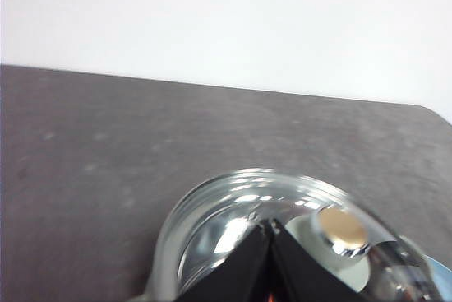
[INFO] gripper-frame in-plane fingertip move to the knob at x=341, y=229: 49 millimeters right; 65 millimeters down.
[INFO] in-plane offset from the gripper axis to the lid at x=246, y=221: 22 millimeters left; 114 millimeters down.
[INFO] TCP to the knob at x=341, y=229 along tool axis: 106 millimeters.
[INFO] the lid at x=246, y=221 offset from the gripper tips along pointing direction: 200 millimeters.
